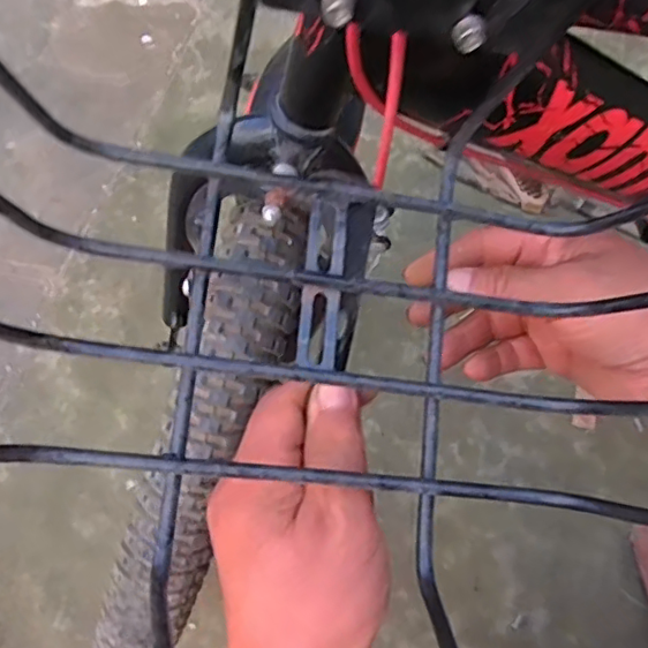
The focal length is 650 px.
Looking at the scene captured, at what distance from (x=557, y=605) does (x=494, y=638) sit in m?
0.077

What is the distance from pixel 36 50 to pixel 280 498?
3.969ft

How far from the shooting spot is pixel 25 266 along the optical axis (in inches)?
37.30

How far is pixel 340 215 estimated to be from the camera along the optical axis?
0.265 metres

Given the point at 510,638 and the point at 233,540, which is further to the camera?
the point at 510,638

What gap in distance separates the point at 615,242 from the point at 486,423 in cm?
52.7

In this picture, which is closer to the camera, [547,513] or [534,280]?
[534,280]

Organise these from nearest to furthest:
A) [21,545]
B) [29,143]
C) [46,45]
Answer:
1. [21,545]
2. [29,143]
3. [46,45]

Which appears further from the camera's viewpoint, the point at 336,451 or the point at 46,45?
the point at 46,45

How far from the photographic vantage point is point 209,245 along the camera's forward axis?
251mm

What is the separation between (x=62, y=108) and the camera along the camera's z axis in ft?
3.650

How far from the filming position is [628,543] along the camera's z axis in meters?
0.721

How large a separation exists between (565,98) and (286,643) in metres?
0.292

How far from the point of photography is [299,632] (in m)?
0.230

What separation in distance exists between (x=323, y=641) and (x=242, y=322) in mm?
177

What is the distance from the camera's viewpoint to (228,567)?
24.8cm

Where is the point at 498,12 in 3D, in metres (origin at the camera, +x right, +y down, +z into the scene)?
(0.054, -0.096, 0.200)

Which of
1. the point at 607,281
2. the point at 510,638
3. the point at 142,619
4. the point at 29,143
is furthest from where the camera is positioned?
the point at 29,143

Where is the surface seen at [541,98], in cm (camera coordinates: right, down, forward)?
(11.3, -11.7, 33.8)

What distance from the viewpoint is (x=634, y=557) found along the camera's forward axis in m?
0.714

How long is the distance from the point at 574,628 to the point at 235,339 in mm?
558

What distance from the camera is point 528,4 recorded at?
19.7 cm

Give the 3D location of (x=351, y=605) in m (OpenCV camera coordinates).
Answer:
(0.010, 0.103, 0.238)
